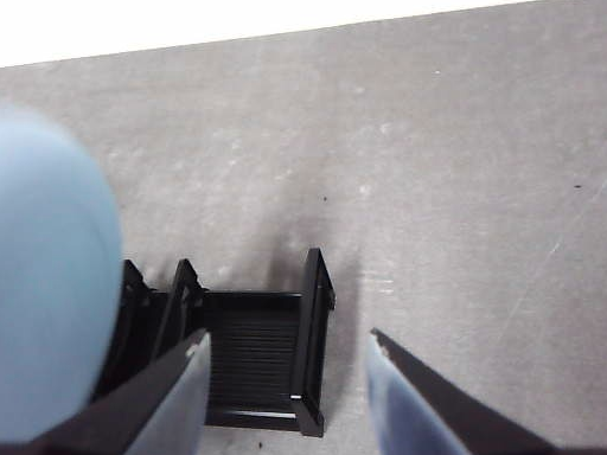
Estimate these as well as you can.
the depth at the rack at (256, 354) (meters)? It's about 0.44 m away.
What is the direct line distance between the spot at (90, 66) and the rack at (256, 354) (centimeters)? 54 cm or so.
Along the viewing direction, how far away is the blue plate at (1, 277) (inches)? 11 in, roughly.
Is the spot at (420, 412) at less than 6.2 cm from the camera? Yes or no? no
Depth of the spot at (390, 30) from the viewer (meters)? The camera is 0.67 m from the spot at (390, 30).
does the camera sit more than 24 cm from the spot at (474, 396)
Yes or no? yes
